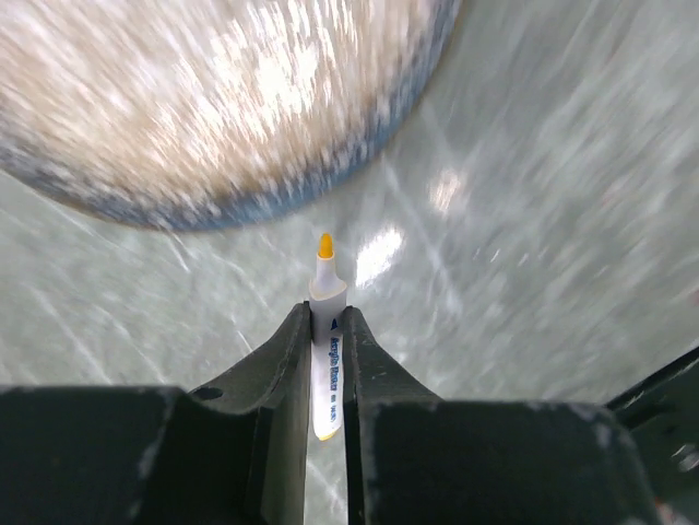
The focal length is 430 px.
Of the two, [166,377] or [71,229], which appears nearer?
[71,229]

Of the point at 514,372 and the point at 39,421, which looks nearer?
the point at 39,421

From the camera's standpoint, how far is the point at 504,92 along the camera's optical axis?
0.20 m

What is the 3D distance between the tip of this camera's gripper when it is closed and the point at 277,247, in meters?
0.10

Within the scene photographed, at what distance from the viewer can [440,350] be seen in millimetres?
265

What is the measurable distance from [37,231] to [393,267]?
0.692 ft

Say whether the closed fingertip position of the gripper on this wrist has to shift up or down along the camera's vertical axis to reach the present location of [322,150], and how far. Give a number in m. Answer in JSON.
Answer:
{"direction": "up", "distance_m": 0.073}

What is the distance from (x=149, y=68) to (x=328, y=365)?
0.16 m

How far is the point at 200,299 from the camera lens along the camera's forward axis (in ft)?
0.86

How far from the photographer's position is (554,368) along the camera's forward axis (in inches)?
10.41

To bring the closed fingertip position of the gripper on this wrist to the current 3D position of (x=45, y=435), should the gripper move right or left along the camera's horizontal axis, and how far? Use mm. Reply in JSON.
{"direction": "left", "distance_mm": 17}

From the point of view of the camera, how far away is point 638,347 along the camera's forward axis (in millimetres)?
255

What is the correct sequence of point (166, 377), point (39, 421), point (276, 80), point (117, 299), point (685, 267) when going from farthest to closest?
1. point (166, 377)
2. point (117, 299)
3. point (685, 267)
4. point (276, 80)
5. point (39, 421)

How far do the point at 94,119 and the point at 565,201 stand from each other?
0.24 m

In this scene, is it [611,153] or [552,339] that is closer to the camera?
[611,153]

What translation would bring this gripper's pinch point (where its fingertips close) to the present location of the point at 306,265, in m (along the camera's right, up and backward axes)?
(-0.018, 0.018, -0.098)

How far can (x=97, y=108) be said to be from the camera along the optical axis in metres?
0.21

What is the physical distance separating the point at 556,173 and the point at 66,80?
0.25 metres

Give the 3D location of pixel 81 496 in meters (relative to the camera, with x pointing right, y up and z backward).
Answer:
(-0.018, -0.016, -0.029)

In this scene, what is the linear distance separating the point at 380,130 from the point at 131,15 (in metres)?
0.12

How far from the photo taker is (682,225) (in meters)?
0.22

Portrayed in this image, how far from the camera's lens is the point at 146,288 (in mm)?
261

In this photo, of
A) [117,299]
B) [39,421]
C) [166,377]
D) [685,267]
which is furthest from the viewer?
[166,377]

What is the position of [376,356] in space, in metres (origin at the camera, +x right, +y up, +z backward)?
(0.006, -0.021, -0.098)

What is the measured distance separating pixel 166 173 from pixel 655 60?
241mm

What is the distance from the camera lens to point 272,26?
191 millimetres

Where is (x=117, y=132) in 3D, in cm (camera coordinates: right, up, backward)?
(-11.6, 6.7, -21.4)
